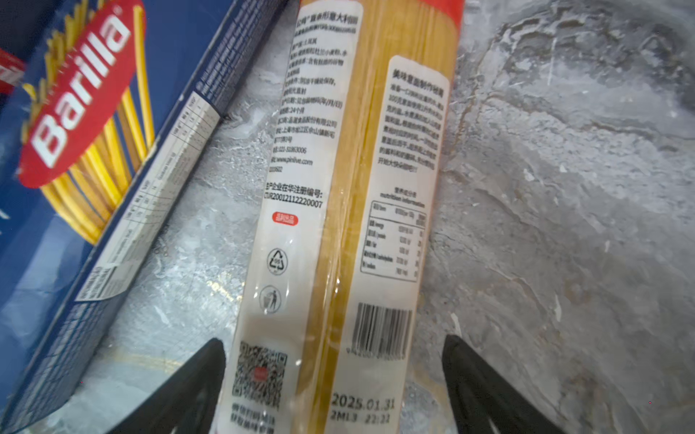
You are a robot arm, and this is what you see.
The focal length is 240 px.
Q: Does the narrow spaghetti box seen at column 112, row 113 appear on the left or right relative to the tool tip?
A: Left
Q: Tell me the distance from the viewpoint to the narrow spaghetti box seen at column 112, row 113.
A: 9.6 centimeters
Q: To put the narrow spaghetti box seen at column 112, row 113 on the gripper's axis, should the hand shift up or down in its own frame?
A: Up
